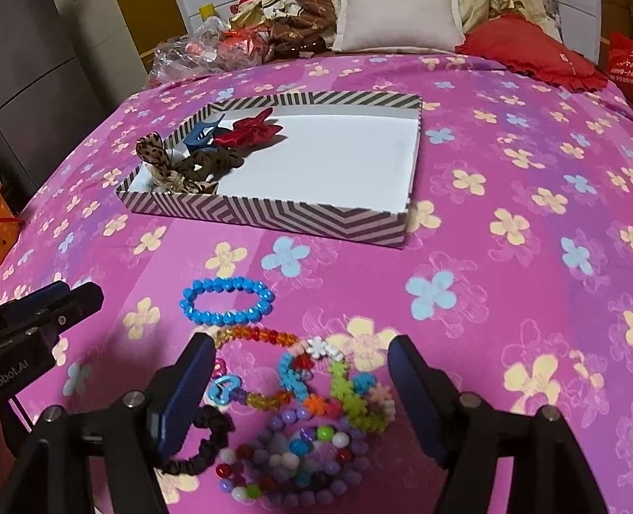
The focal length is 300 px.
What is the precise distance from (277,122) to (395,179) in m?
0.210

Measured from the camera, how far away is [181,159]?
0.335 metres

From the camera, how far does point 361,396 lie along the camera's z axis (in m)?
0.146

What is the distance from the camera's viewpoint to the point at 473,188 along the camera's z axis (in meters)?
0.252

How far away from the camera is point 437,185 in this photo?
262mm

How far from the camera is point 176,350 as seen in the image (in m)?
0.197

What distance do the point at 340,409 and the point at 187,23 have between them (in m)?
1.481

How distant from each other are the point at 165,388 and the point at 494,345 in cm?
18.0

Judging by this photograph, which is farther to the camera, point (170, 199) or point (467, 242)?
point (170, 199)

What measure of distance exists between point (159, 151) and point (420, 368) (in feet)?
1.053

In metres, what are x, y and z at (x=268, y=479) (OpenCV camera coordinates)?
(-0.023, 0.113, 0.122)

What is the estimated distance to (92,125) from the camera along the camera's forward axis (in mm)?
1070

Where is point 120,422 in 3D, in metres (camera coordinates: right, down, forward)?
(-0.052, 0.045, 0.059)

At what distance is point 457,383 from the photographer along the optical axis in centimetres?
15.2

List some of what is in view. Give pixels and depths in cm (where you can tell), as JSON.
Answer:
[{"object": "multicolour bead bracelet", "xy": [298, 465]}, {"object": "blue bead bracelet", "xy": [226, 300]}, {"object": "striped tray", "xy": [263, 213], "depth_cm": 23.9}, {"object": "orange bead bracelet", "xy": [258, 334]}, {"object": "black scrunchie", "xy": [197, 445], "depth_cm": 15.0}, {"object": "grey fridge", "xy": [17, 65]}]

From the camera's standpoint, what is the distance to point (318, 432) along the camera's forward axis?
0.463 ft

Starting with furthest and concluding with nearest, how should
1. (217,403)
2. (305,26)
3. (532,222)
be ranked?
(305,26), (532,222), (217,403)

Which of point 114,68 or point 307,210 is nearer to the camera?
point 307,210
